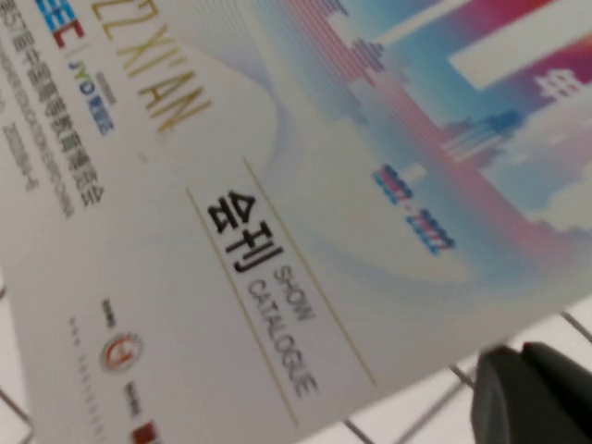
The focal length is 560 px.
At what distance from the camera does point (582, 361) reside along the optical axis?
20.4cm

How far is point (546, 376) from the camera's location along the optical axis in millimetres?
99

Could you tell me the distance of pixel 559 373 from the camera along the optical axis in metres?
0.10

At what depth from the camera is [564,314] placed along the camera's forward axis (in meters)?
0.20

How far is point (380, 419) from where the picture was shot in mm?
205

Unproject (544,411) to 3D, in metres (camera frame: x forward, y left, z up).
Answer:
(0.088, -0.039, -0.028)

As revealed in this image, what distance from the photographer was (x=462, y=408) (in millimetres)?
205

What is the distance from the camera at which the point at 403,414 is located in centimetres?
20.5

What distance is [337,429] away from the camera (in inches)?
8.09

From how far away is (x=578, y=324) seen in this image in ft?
0.67
